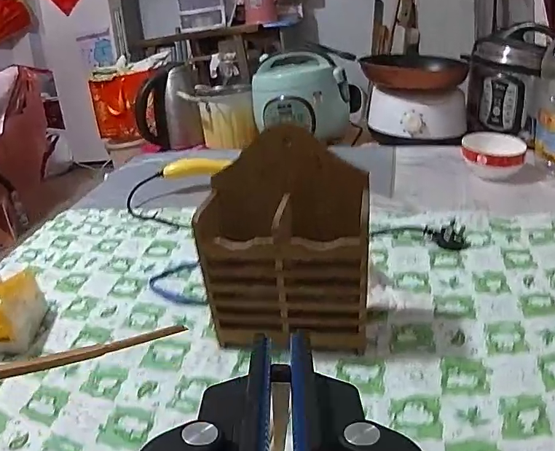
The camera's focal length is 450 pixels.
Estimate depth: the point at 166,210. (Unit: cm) 72.1 cm
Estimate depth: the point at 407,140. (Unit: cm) 89.4 cm
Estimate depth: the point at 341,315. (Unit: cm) 38.2 cm
